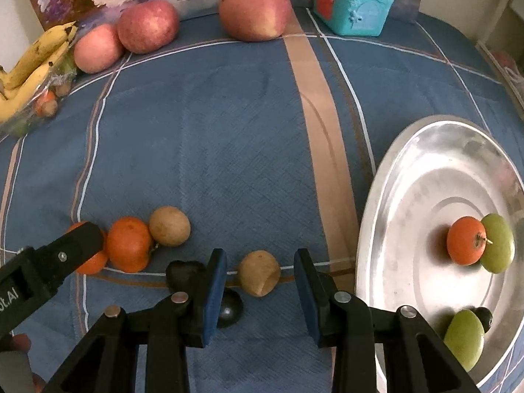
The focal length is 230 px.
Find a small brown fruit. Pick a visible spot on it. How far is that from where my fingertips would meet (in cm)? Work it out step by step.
Where the fingertips would meet: at (260, 258), depth ≈ 12.9 cm
Small brown fruit: at (258, 270), depth ≈ 11.4 cm
Ahead = object depth − fingertip depth = 11.4 − 12.9 = -1.5 cm
Right of the fingertips ≈ -0.1 cm
Down from the fingertips ≈ 0.2 cm
Total distance = √(ahead² + right² + down²) = √((-1.5)² + (-0.1)² + 0.2²) = 1.5 cm
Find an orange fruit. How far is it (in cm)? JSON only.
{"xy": [129, 242], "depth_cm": 11.2}
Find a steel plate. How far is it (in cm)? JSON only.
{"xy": [442, 171], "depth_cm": 13.8}
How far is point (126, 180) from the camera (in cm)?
15.1
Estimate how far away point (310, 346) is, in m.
0.11
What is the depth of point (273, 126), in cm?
15.2
